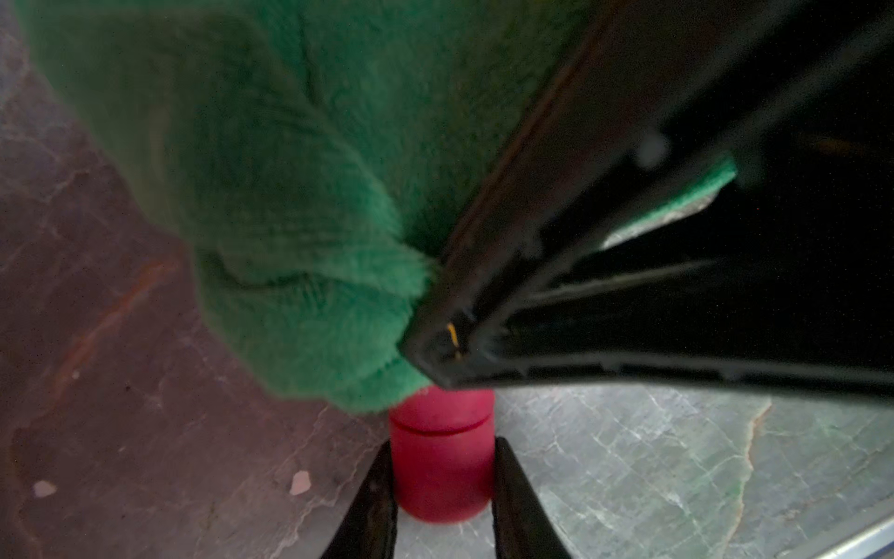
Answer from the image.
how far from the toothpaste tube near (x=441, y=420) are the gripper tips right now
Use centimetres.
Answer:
2.8
